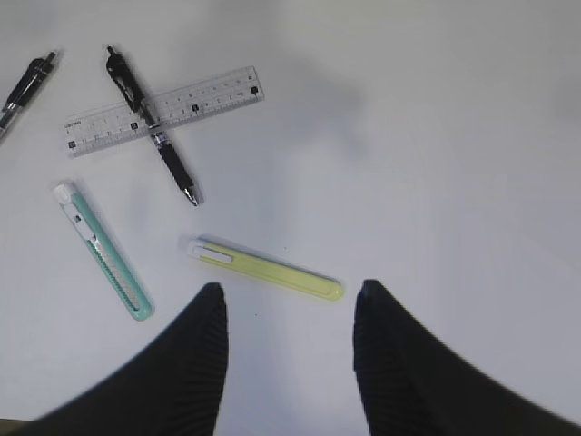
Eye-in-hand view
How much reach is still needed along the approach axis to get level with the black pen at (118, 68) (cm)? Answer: 27.5 centimetres
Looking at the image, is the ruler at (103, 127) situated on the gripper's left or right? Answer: Left
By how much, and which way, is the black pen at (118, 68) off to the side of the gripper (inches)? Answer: Left 5.1 inches
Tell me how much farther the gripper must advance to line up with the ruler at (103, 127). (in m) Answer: 0.253 metres
